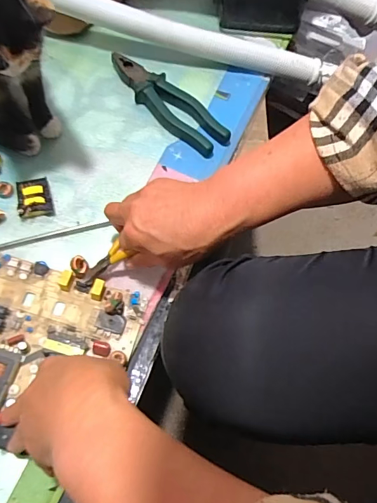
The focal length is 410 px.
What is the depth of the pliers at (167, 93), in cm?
53.8
